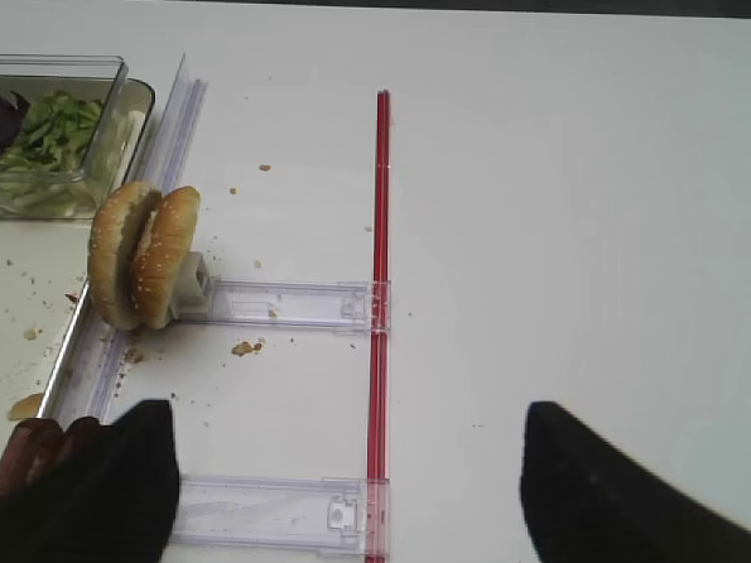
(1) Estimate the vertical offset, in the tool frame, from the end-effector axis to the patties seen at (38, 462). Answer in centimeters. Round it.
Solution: 11 cm down
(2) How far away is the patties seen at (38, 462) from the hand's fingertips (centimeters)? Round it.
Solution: 22 cm
